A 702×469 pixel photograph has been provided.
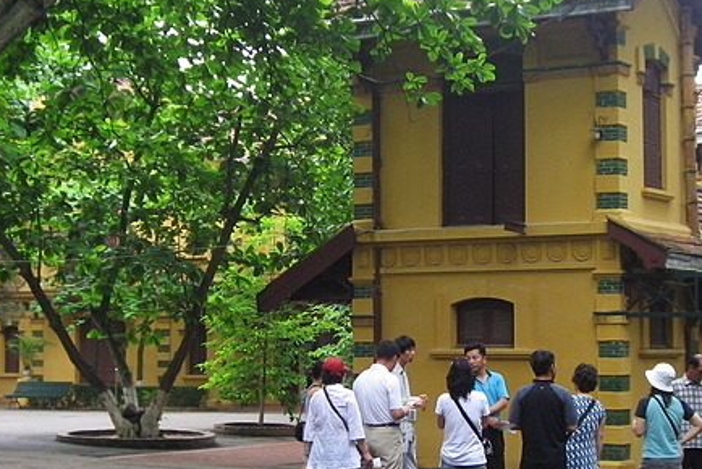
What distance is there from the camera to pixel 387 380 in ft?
41.8

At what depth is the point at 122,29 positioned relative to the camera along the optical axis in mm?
16959

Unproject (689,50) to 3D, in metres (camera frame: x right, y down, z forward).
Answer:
(5.04, -2.73, 20.52)

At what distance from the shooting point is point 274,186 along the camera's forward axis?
77.1ft

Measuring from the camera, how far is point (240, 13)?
16525 mm

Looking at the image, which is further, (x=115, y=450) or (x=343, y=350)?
(x=343, y=350)

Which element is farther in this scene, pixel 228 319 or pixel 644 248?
pixel 228 319

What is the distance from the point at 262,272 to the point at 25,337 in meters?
19.9

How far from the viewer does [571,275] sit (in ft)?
60.2

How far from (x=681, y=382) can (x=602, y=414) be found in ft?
5.86

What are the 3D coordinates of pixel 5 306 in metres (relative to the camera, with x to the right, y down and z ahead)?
(-10.40, 2.16, 42.75)

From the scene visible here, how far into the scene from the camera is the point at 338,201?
26191mm

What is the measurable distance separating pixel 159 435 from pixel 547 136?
422 inches

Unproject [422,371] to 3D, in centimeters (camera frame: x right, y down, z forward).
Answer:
(100, 190, 1940)

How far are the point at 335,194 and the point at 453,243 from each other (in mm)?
7052

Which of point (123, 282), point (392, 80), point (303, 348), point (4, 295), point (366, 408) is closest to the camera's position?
point (366, 408)

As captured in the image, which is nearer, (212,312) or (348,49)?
(348,49)

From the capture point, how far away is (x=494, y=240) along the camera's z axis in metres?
18.9

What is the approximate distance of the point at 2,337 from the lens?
4420 centimetres

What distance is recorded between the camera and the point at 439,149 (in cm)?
1944

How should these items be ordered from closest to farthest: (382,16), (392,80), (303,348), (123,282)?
(382,16), (392,80), (123,282), (303,348)

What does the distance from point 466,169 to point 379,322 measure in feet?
8.17

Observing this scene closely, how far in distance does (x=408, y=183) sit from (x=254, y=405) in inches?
894
